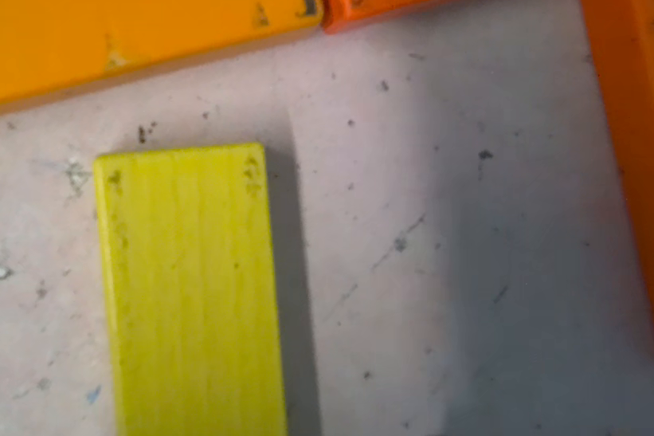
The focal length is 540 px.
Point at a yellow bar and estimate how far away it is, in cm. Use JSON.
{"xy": [195, 324], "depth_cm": 8.9}
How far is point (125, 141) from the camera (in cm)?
10.3
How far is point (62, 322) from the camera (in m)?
0.100
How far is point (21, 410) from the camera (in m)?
0.099
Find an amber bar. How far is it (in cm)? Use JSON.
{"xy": [13, 9], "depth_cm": 8.5}
